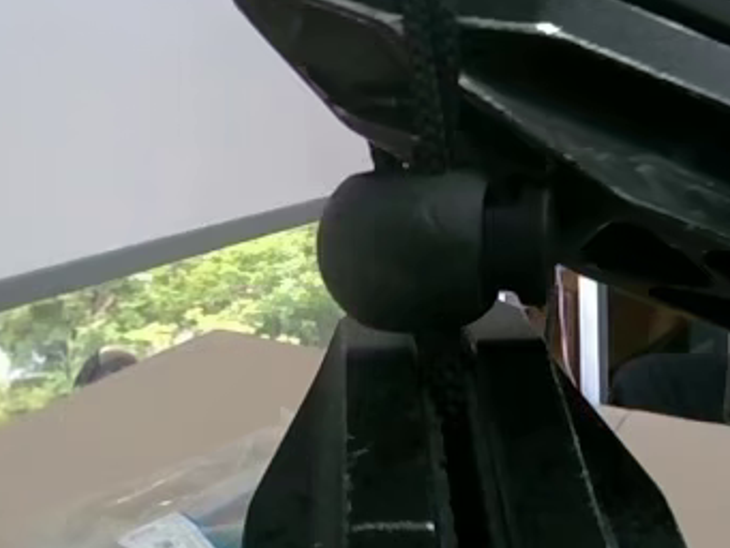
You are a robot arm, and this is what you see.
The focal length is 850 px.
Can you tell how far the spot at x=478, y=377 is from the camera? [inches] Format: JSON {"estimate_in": 2.8}
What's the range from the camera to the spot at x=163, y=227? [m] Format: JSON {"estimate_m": 0.845}
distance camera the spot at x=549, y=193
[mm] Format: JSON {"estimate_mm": 70}
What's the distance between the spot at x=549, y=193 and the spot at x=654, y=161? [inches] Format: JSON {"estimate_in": 0.3}
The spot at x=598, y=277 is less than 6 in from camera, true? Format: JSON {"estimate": true}
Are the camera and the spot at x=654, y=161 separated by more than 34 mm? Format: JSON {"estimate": true}
